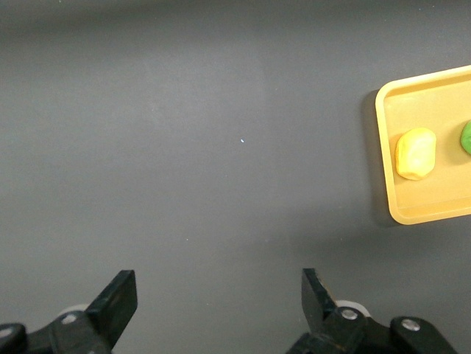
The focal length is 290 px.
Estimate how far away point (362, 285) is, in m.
0.577
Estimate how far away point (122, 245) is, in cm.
58.7
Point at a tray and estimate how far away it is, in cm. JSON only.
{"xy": [391, 198], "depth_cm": 52.3}
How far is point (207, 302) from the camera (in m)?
0.595
